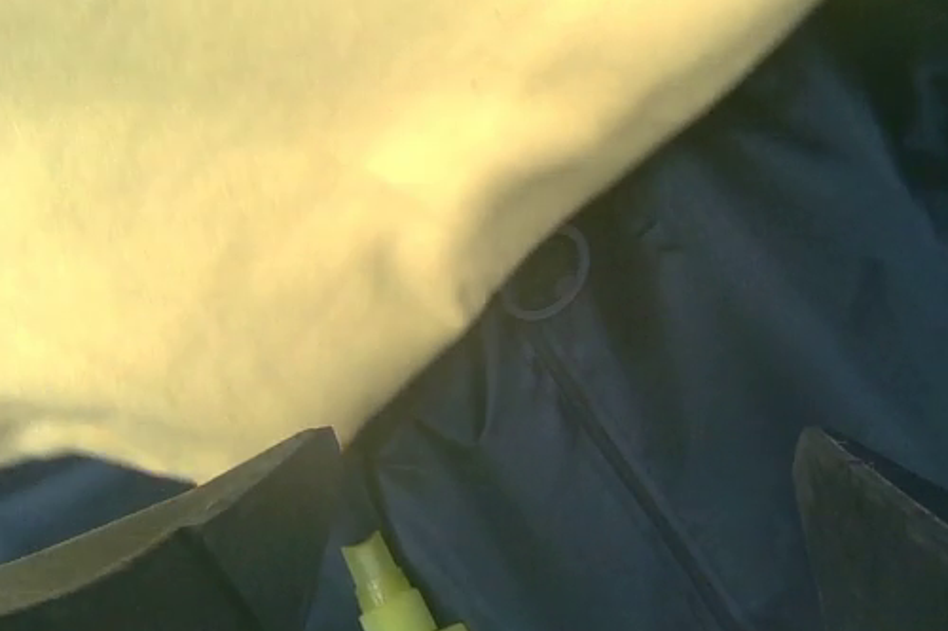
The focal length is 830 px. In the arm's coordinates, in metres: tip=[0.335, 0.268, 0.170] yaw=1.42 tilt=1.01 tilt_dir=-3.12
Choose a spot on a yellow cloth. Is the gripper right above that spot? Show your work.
Yellow cloth: pixel (200, 120)
Spot straight below the gripper: (675, 438)
Gap right in the picture ≈ -0.095 m
Gap up in the picture ≈ 0.078 m
Picture right, in the arm's axes = (cos(yaw), sin(yaw)) = (cos(1.42), sin(1.42)) = (0.150, 0.989)
Picture up, in the arm's axes = (-sin(yaw), cos(yaw)) = (-0.989, 0.150)
Move = gap right * picture right + gap up * picture up = -0.095 * (0.150, 0.989) + 0.078 * (-0.989, 0.150) = (-0.091, -0.082) m
Goal = tip + move = (0.335, 0.268) + (-0.091, -0.082) = (0.244, 0.186) m
Distance to move = sqrt((-0.091)^2 + (-0.082)^2) = 0.122 m
Lined up (within 0.02 m)? 0.122 >= 0.02, so no
